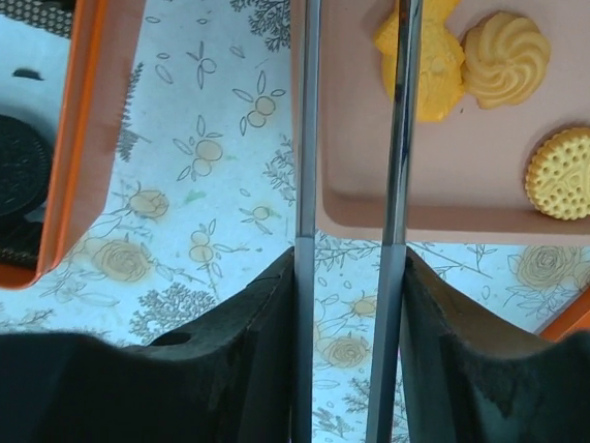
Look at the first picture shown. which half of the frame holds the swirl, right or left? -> Right.
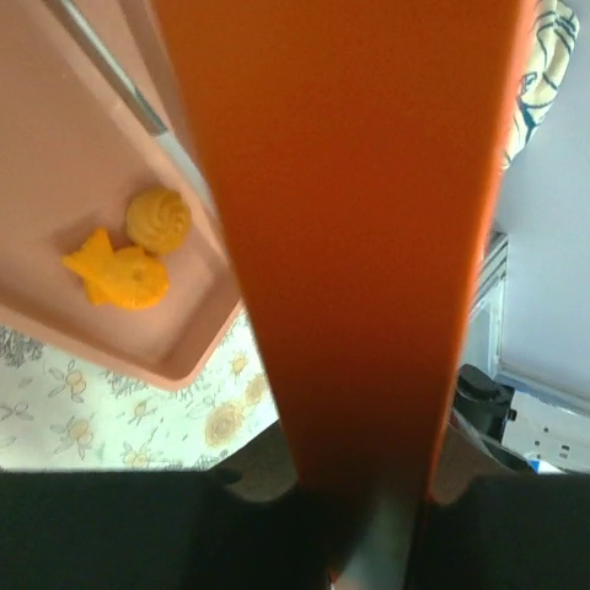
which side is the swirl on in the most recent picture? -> Left.
